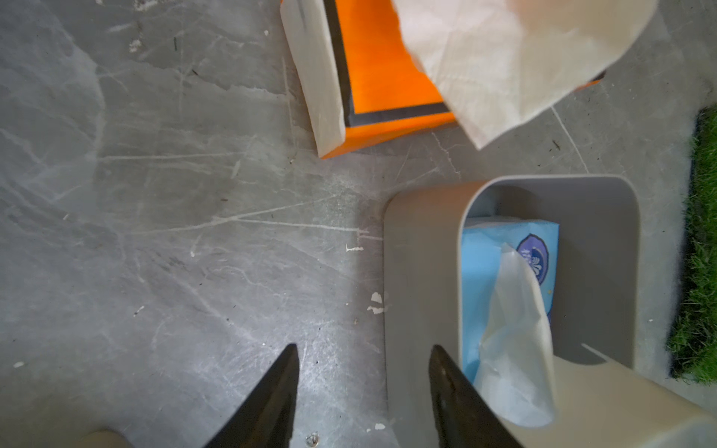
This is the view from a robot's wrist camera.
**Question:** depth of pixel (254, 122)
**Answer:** 15.3 centimeters

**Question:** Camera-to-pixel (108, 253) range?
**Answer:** 13.5 centimeters

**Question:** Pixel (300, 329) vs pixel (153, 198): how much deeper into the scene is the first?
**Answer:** 2.9 centimeters

